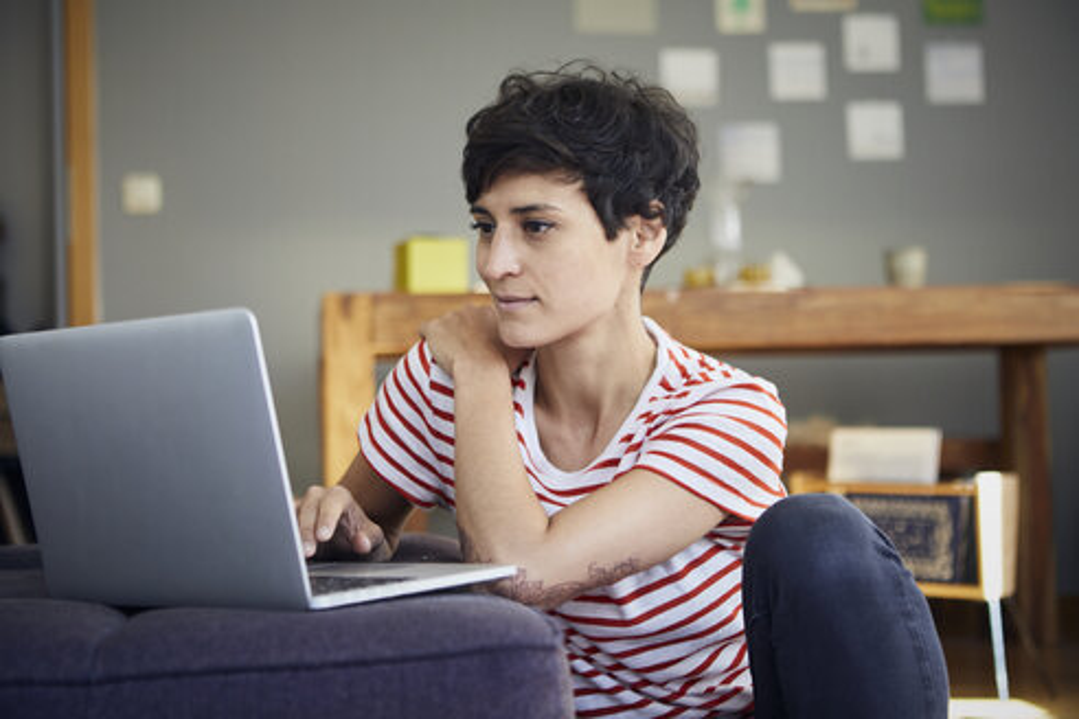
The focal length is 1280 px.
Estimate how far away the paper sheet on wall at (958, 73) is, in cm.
370.0
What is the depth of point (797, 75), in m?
3.69
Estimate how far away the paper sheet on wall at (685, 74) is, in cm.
369.9
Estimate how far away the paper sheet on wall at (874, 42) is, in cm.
371.1
